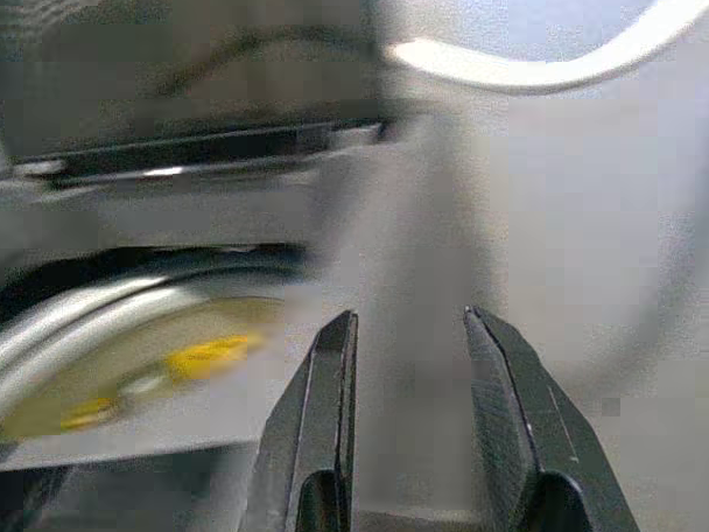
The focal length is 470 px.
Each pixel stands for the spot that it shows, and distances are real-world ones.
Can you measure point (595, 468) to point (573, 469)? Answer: ~0.004 m
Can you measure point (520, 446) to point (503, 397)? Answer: ~0.011 m
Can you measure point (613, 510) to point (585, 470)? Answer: ~0.006 m
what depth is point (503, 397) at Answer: ~0.081 m
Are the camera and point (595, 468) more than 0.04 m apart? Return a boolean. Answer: true
